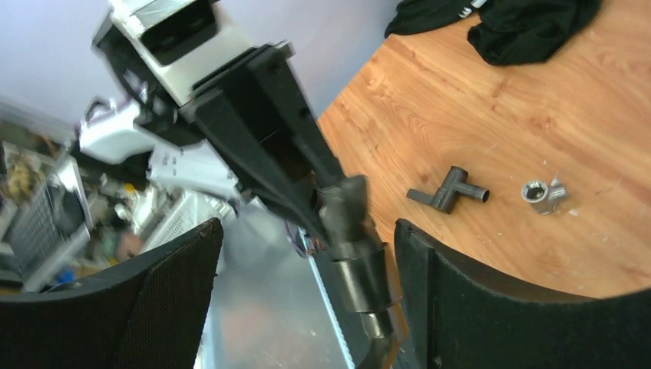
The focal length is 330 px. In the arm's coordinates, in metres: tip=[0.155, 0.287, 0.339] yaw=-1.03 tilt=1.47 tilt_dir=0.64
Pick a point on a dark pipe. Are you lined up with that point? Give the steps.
Dark pipe: pixel (455, 187)
Going straight down, the gripper lands at: (520, 322)
Gap right in the picture ~ -0.026 m
Gap up in the picture ~ 0.172 m
Picture right, in the arm's axes = (cos(yaw), sin(yaw)) = (cos(-1.03), sin(-1.03)) = (0.515, -0.857)
Picture up, in the arm's axes = (-sin(yaw), cos(yaw)) = (0.857, 0.515)
Move = gap right * picture right + gap up * picture up = -0.026 * (0.515, -0.857) + 0.172 * (0.857, 0.515) = (0.134, 0.111) m
Goal = tip + move = (0.155, 0.287) + (0.134, 0.111) = (0.289, 0.398) m
Distance to move = sqrt(0.134**2 + 0.111**2) = 0.174 m
Lined up (within 0.02 m)? 0.174 >= 0.02, so no
